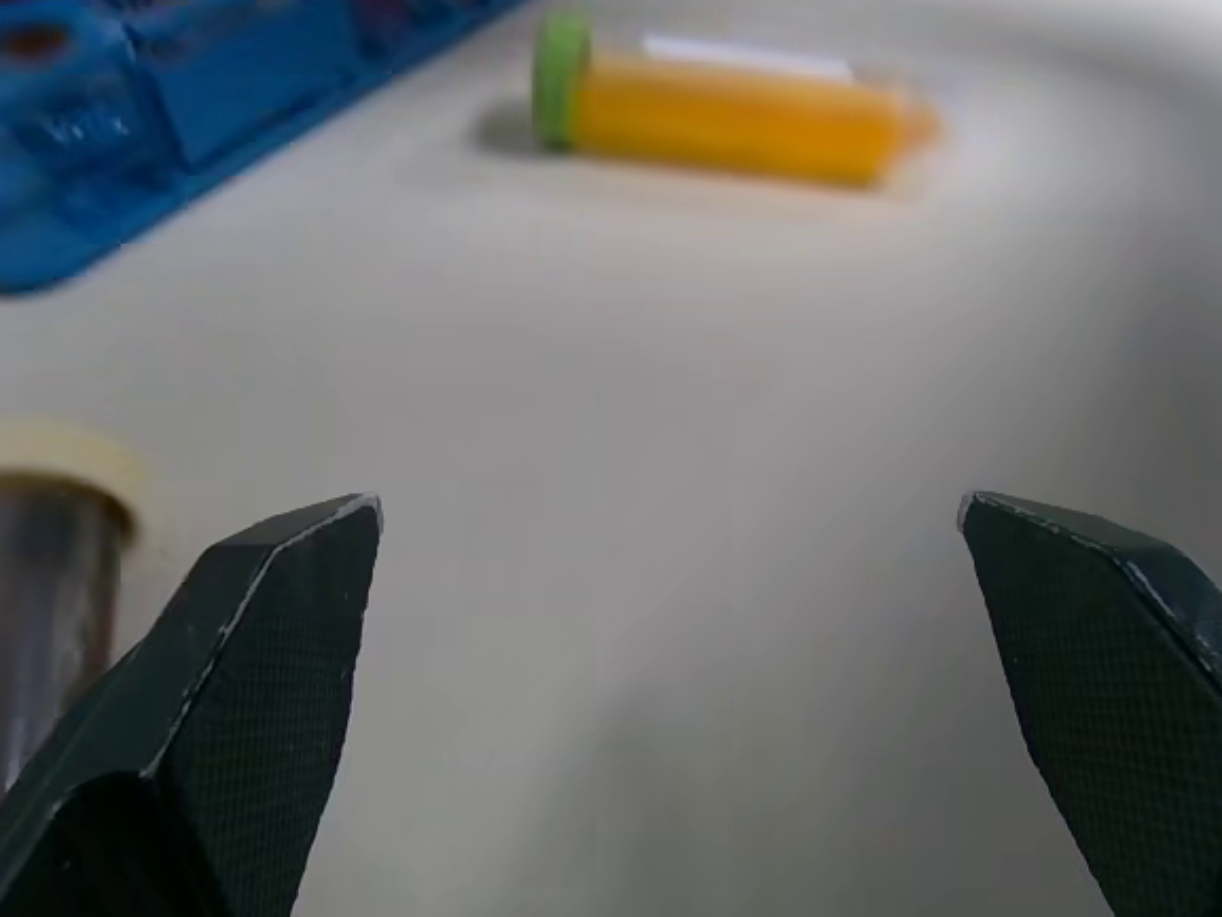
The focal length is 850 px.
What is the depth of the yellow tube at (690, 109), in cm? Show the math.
Physical size ≈ 10.3 cm
Opposite edges: (536, 75), (899, 157)
Size in the image = √((899 - 536)² + (157 - 75)²) = 372 px
Distance = focal length × physical size / size in the image = 850 × 10.3 / 372 = 23.5 cm
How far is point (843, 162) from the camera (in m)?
0.232
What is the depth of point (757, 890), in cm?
11.8
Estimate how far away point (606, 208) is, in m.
0.230
